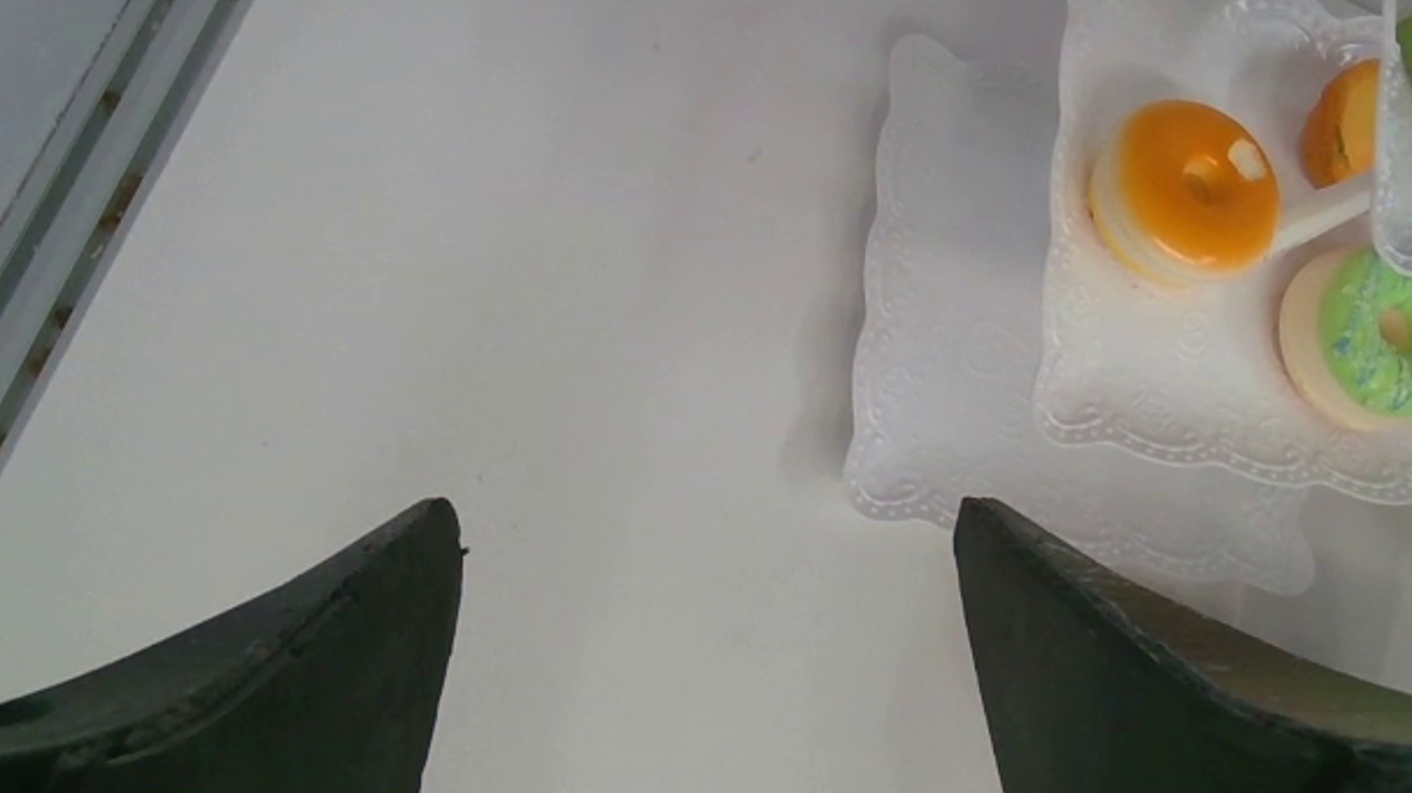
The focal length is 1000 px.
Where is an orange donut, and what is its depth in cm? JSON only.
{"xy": [1182, 177], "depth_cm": 34.6}
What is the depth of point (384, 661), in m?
0.114
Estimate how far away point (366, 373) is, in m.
0.428
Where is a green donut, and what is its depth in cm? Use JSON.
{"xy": [1401, 380], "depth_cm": 35.3}
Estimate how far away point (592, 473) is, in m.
0.440
